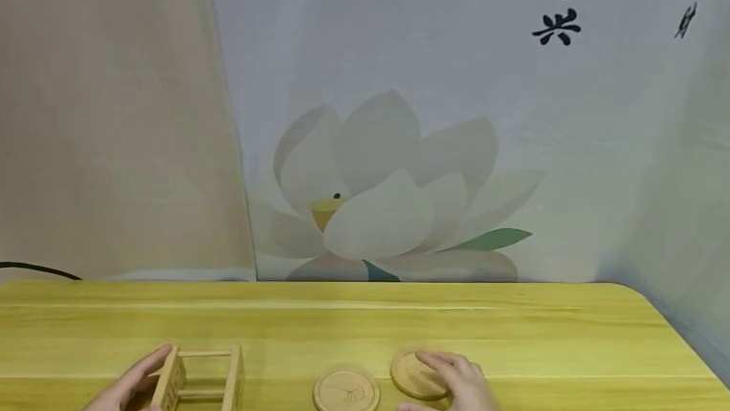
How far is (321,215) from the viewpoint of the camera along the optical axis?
2.137 ft

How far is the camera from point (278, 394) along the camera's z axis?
0.51 m

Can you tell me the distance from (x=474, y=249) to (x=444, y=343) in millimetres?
176

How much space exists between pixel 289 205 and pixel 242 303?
175mm

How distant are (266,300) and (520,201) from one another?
395 millimetres

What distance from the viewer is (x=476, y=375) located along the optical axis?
493mm

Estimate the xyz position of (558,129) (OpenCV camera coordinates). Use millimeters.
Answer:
(239, -103, 603)

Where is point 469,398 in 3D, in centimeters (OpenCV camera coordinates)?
(10.4, 21.5, 45.8)

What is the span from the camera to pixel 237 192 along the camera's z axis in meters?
0.59

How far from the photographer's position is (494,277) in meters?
0.74

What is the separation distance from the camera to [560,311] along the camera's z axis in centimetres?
68.5

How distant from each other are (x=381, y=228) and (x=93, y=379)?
0.43 meters

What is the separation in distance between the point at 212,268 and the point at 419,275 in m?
0.32

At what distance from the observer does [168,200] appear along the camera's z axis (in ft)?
1.95

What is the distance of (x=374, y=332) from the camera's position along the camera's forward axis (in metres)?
0.62

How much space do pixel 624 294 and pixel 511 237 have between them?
20.5cm

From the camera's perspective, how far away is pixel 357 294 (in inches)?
27.09

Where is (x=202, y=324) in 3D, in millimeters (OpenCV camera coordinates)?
(-224, 181, 606)
